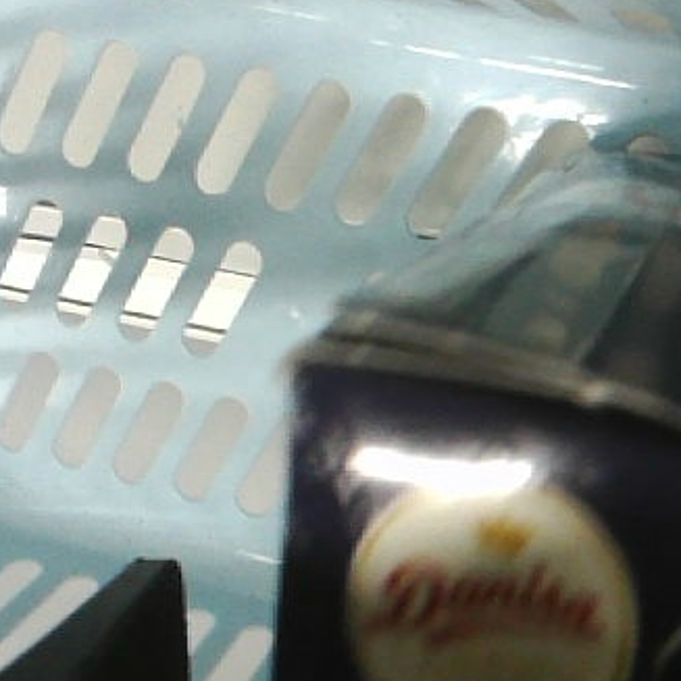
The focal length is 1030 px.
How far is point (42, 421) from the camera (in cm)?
26.2
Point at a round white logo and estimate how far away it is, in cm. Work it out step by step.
Pixel: (492, 609)
Opposite edges: (351, 632), (636, 623)
Apparent span = √((636 - 351)² + (632 - 623)²) = 285 px
Actual span ≈ 2.1 cm
Distance = focal length · actual span / apparent span = 1030 · 2.1 / 285 = 7.6 cm
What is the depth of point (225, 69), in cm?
22.3
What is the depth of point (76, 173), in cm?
24.2
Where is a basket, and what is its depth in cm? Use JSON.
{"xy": [103, 146], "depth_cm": 23.7}
